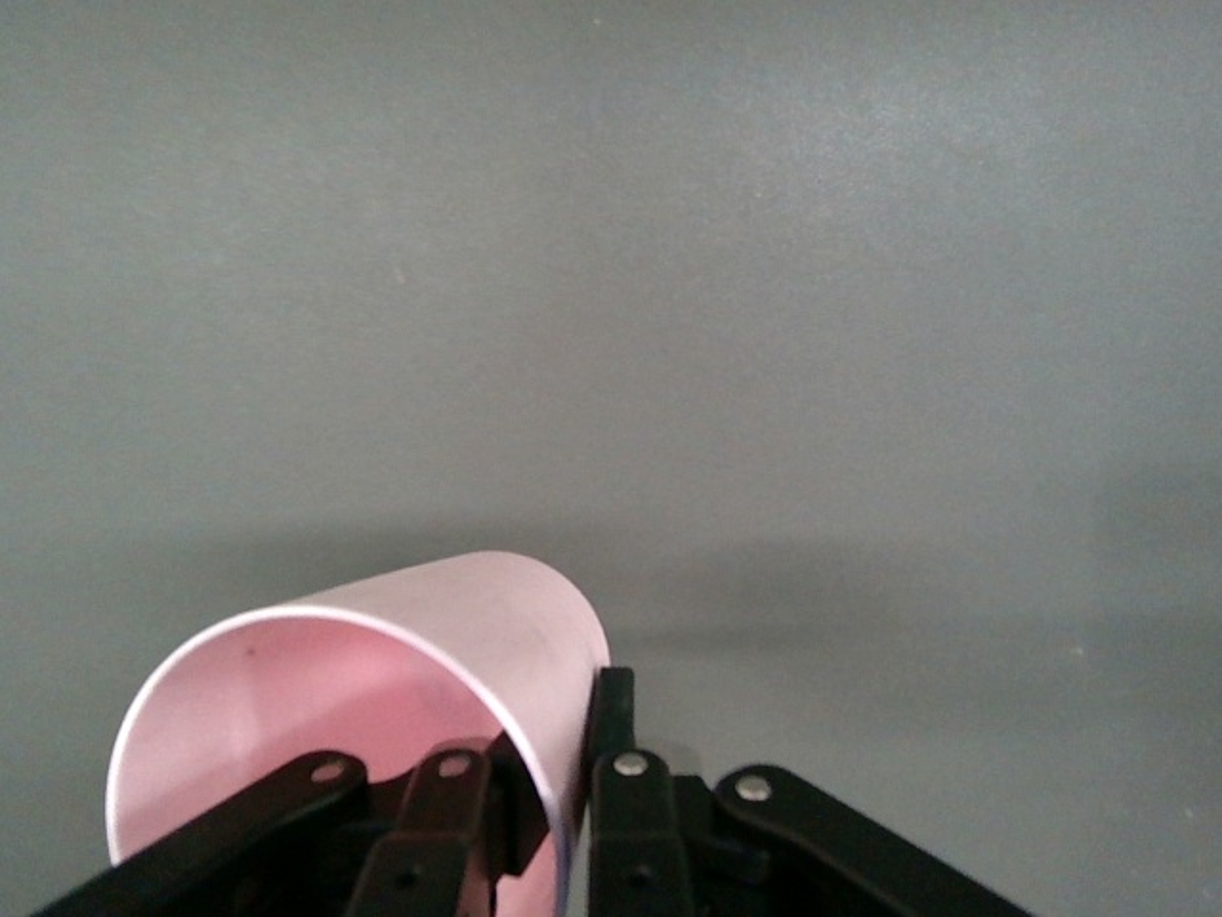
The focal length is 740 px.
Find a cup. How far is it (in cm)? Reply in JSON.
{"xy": [384, 660], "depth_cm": 19.3}
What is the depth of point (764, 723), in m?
0.309
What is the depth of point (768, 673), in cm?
30.6
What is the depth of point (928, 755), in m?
0.308
